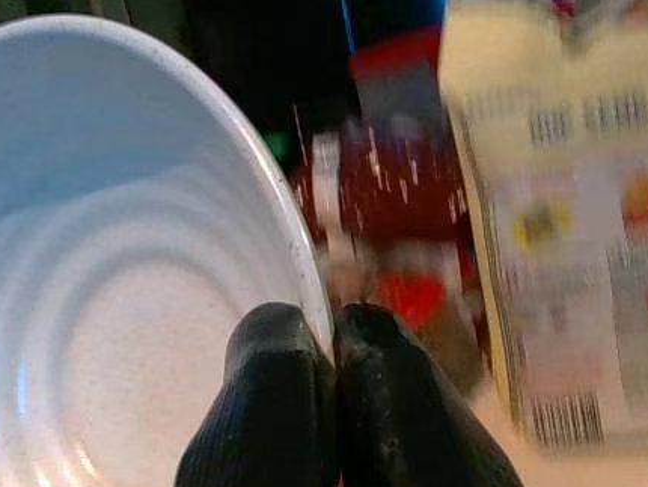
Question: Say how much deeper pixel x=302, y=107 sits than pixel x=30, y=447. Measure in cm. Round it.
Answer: 39 cm

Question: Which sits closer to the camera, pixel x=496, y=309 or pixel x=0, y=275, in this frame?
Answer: pixel x=0, y=275

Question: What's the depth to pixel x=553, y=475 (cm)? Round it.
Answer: 30 cm

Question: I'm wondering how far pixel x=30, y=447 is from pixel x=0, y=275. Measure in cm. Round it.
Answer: 5 cm

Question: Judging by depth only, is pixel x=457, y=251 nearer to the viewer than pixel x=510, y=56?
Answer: no

